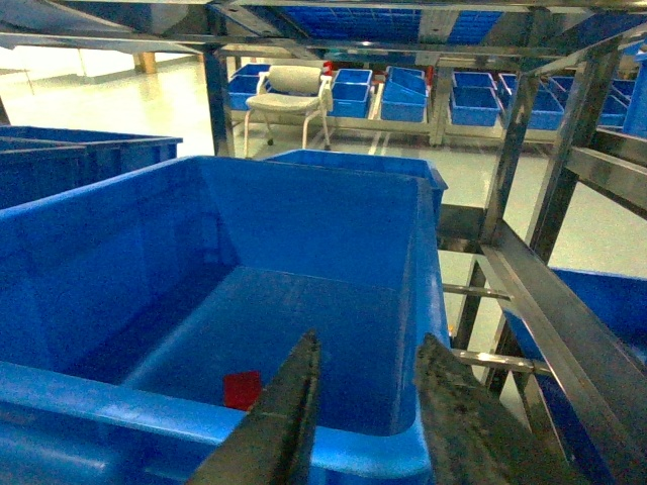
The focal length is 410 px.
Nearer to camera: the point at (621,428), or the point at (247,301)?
point at (621,428)
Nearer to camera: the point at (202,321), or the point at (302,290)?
point at (202,321)
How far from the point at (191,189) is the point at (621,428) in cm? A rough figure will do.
55
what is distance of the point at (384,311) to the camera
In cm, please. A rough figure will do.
51
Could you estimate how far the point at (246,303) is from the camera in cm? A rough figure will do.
51
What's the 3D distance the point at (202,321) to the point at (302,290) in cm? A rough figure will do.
14
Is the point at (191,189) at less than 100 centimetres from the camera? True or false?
True.
